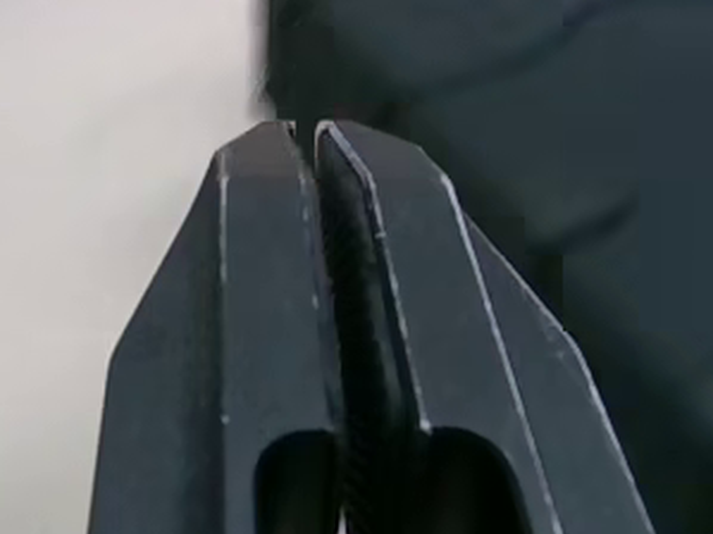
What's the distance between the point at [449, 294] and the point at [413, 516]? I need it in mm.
About 16 mm.
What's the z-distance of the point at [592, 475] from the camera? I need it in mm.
About 62 mm.
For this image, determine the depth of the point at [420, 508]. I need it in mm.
About 63 mm.
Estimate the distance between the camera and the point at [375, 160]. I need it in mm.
About 80 mm.
